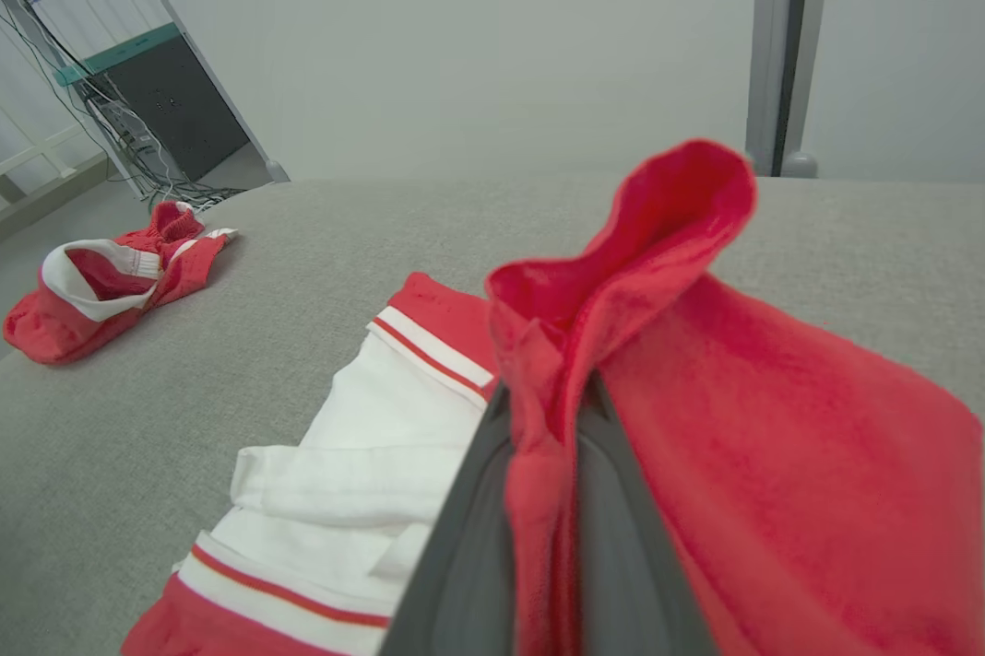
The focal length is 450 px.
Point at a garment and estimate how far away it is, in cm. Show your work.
Pixel: (109, 279)
Edge pixels: (94, 240), (139, 317)
Apparent span = √((139 − 94)² + (317 − 240)²) = 89 px
Physical span ≈ 6.5 cm
Distance = focal length × physical span ÷ apparent span = 450 × 6.5 ÷ 89 = 32.9 cm
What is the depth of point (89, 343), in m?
0.319
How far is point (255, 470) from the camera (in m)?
0.178
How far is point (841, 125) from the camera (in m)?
0.505
